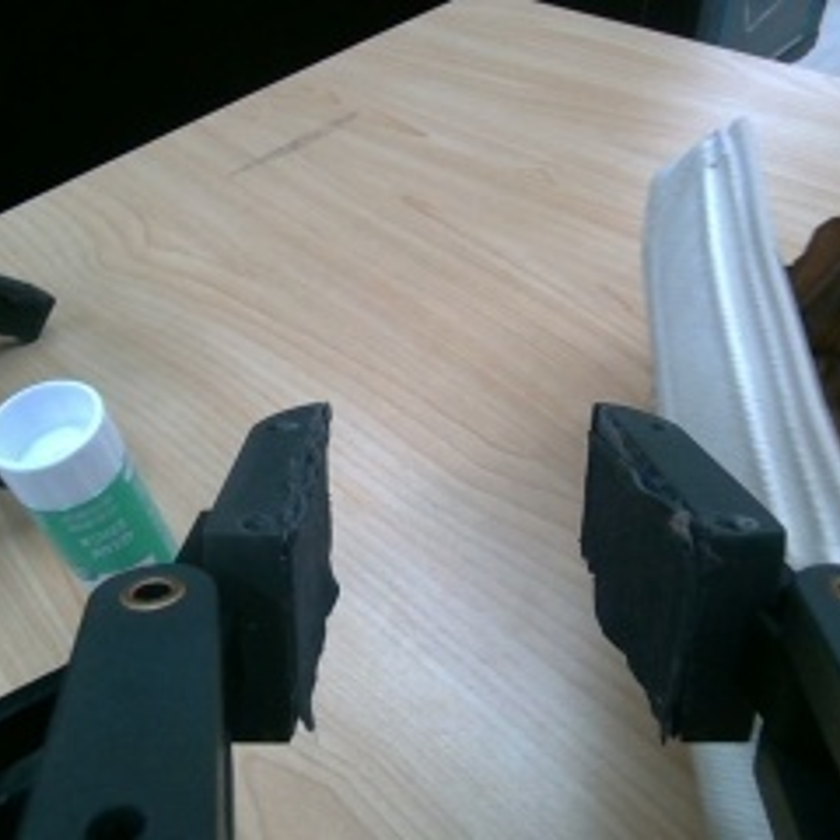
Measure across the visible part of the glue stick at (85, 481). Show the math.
Physical size ≈ 2.3 cm
Endpoints: (28, 510), (131, 459)
Apparent size = √((131 - 28)² + (510 - 459)²) = 115 px
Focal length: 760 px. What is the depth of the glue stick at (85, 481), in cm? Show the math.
Depth = focal length · physical size / apparent size = 760 · 2.3 / 115 = 15.2 cm
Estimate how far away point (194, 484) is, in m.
0.268
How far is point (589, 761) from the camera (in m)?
0.194
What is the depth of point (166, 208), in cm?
39.4
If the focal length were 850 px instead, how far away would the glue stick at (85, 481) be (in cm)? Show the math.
Depth = focal length · physical size / apparent size = 850 · 2.3 / 115 = 17.0 cm
